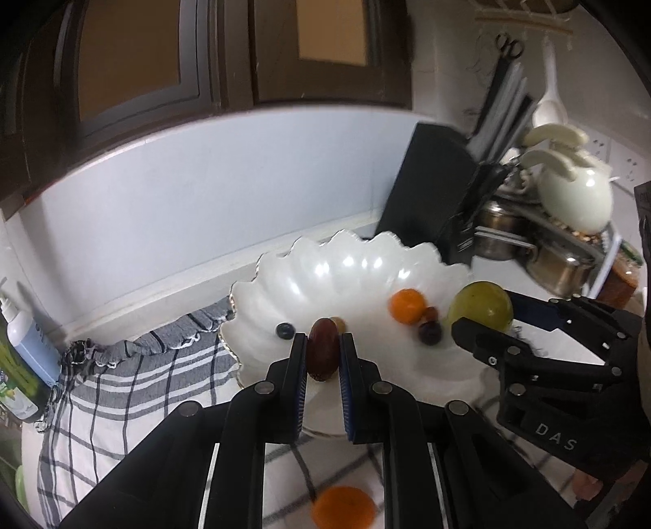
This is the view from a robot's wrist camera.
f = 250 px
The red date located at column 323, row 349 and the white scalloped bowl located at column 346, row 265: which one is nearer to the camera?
the red date

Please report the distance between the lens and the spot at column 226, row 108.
29.7 cm

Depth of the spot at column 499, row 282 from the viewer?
35.6 cm

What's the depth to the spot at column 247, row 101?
29.6 cm

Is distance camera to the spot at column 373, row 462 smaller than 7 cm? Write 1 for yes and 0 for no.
0

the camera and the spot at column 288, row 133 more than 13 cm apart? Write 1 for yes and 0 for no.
1

